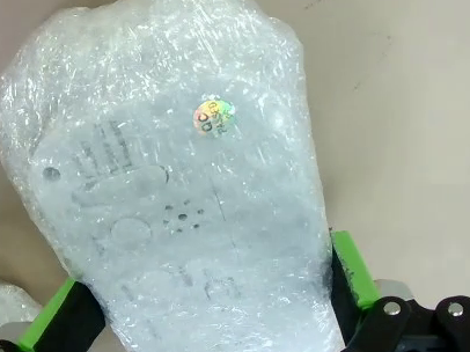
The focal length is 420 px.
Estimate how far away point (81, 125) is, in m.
0.091
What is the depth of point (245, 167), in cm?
9.8
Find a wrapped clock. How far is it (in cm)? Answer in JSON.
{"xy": [166, 187], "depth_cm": 9.9}
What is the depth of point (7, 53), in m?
0.138
